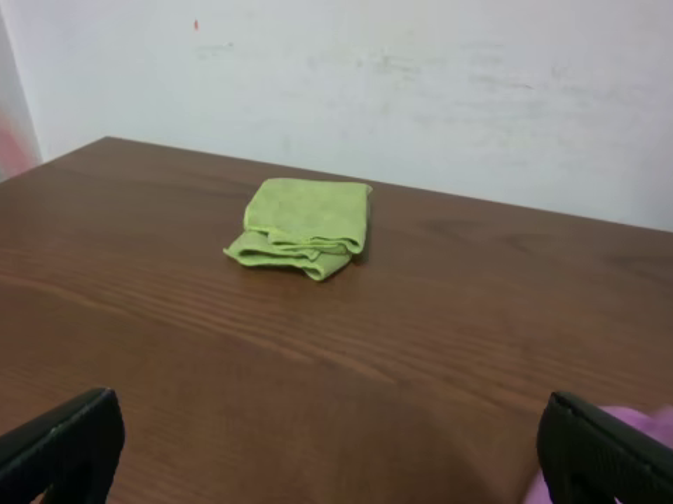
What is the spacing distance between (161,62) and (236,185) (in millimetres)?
244

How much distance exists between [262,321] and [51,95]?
0.65 m

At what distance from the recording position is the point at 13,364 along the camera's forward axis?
12.36 inches

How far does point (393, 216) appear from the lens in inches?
21.52

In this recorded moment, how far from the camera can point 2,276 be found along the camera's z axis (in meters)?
0.40

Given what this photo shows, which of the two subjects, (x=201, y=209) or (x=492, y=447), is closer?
(x=492, y=447)

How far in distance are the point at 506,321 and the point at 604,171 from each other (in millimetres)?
302

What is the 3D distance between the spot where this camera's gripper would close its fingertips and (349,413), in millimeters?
218

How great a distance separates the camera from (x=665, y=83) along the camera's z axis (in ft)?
1.68

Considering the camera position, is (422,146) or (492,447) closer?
(492,447)

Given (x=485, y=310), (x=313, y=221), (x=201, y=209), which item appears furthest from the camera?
(x=201, y=209)

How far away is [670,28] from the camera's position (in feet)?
1.60

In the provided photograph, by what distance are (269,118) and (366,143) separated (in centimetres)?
14.7

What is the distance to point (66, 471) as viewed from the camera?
7.6 cm

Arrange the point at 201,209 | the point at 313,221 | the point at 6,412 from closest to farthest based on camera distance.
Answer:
1. the point at 6,412
2. the point at 313,221
3. the point at 201,209

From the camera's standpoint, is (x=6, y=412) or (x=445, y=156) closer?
(x=6, y=412)

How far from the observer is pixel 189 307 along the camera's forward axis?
0.38 metres

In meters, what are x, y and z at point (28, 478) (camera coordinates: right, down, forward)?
(-0.046, 0.034, 0.066)

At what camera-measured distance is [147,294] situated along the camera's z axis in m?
0.39

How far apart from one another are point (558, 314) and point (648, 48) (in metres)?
0.33

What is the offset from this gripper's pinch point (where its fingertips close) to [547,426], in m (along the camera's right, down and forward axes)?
(0.046, 0.002, -0.002)

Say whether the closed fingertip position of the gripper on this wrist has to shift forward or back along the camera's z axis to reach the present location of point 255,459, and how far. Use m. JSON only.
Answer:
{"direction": "forward", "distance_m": 0.172}

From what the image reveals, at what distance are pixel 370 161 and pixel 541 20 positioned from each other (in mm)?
263

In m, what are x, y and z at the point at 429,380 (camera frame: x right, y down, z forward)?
(0.067, 0.093, 0.331)

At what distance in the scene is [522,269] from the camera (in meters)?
0.47

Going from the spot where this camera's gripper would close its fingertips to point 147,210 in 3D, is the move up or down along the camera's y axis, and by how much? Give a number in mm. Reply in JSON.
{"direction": "up", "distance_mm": 81}

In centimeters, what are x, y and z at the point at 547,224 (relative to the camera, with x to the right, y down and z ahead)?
(25.6, -3.3, 55.6)
